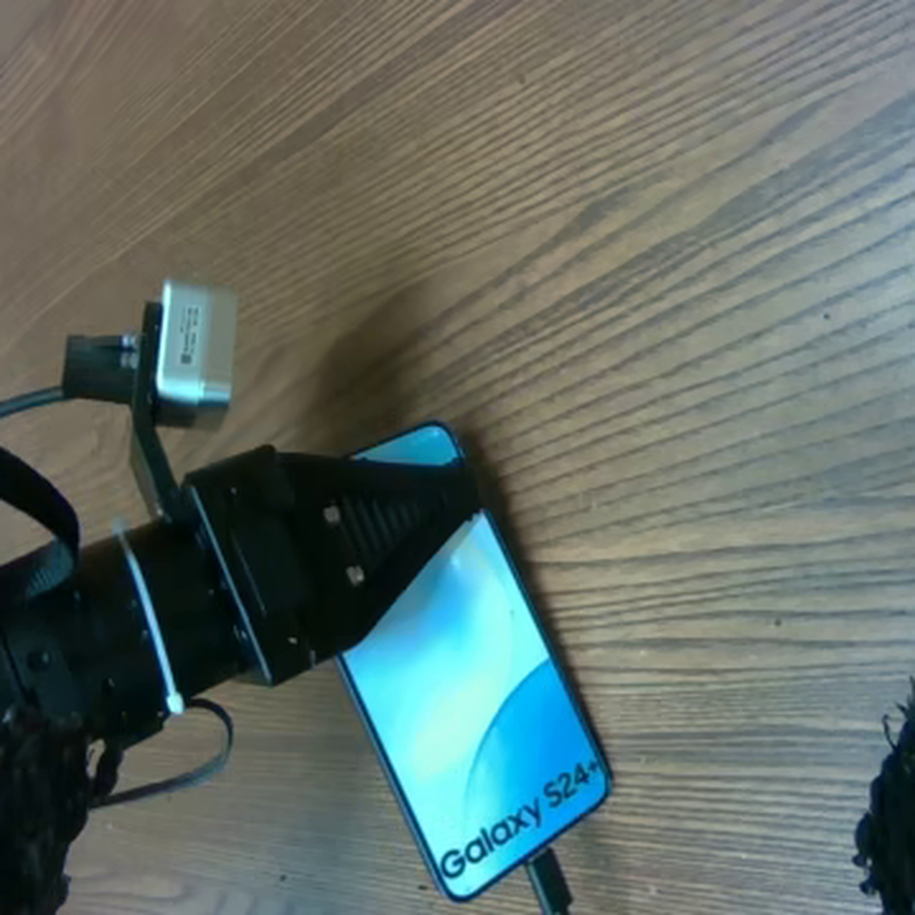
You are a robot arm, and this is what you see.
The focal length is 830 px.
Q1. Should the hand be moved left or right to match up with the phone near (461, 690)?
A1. left

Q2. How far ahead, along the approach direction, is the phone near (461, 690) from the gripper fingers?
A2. 6.6 inches

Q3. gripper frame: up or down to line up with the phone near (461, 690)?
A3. down

